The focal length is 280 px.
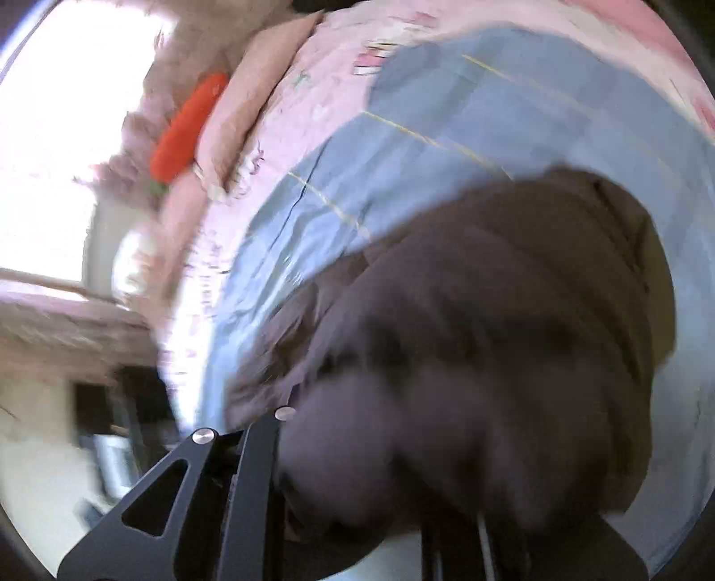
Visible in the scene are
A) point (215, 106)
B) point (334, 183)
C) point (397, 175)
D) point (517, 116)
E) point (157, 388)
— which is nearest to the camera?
point (517, 116)

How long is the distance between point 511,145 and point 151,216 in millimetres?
1203

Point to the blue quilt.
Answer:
[492,116]

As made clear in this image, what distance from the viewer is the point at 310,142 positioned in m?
0.466

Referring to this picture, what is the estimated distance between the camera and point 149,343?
4.093 feet

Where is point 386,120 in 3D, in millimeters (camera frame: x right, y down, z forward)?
(47, -257, 353)

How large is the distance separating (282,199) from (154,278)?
0.702m

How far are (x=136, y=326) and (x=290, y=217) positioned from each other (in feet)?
4.458

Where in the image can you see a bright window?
(54, 125)

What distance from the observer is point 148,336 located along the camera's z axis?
4.064 ft

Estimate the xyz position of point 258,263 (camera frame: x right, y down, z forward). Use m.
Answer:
(-0.189, -0.057, 0.515)

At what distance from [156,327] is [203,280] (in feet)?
1.729

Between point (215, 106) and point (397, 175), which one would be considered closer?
point (397, 175)

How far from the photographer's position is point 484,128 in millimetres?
261

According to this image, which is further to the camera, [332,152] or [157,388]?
[157,388]

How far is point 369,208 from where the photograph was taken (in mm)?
361

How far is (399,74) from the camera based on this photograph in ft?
1.112

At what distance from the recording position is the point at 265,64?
23.25 inches

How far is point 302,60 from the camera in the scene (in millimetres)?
561
